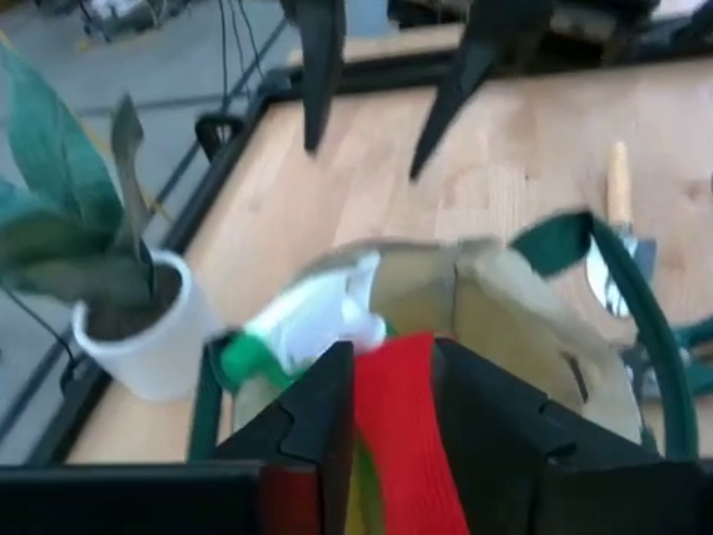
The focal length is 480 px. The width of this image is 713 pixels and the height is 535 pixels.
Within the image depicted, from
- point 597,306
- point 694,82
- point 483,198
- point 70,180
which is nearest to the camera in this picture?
point 70,180

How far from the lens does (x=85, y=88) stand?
3385 millimetres

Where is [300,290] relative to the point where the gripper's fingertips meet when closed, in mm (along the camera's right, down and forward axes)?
(-30, -11, 92)

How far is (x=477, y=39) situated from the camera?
185 mm

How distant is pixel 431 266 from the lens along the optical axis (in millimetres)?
234

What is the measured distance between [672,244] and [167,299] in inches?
14.94

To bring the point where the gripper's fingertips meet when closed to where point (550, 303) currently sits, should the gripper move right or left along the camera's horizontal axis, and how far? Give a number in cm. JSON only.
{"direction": "right", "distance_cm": 7.0}

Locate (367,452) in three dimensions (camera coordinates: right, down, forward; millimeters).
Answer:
(4, 66, 170)

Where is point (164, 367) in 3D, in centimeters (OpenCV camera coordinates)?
(-13.9, 7.2, 34.1)

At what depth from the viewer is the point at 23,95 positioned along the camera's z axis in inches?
11.43

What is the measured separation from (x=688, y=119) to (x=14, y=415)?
1846 mm

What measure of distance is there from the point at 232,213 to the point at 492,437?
1.564 feet

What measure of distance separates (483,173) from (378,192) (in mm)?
104

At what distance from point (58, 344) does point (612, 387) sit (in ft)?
6.213

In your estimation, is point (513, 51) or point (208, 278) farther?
point (208, 278)

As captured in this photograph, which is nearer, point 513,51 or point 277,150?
point 513,51

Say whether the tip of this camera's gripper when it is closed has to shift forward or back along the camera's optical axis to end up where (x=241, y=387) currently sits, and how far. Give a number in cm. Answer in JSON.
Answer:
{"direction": "forward", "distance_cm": 7.7}

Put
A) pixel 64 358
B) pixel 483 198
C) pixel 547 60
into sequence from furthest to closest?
pixel 64 358 → pixel 483 198 → pixel 547 60

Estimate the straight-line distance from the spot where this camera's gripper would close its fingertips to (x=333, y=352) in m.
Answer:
0.017

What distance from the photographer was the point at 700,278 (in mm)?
343

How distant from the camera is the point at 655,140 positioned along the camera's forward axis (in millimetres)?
452

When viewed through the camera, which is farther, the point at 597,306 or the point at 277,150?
the point at 277,150

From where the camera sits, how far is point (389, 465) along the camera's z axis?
0.160 m

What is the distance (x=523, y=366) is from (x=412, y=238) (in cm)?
24.0

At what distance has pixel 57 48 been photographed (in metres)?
4.219

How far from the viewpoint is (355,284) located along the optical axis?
21.8 centimetres

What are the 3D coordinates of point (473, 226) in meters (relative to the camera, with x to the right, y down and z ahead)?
(0.102, -0.036, 0.426)
